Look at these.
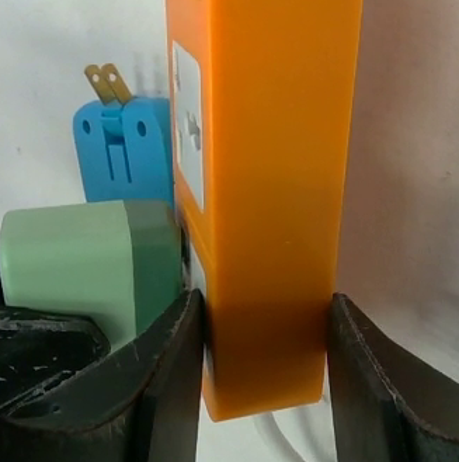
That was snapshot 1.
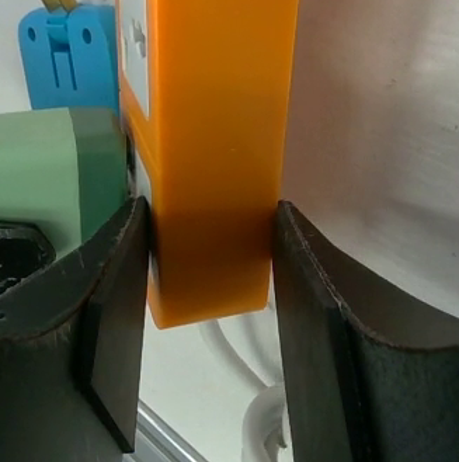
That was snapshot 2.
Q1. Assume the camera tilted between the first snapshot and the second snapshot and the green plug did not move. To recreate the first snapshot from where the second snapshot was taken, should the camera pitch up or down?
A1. Up

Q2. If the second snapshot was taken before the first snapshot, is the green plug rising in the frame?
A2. No

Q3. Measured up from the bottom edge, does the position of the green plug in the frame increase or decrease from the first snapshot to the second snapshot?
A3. Increase

